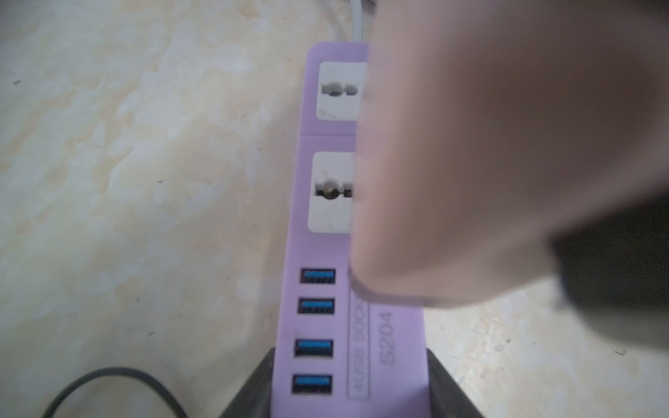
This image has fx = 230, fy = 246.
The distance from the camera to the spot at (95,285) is 0.100 m.
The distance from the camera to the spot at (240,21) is 0.156 m.
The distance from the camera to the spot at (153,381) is 0.090 m.
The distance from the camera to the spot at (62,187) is 0.113 m.
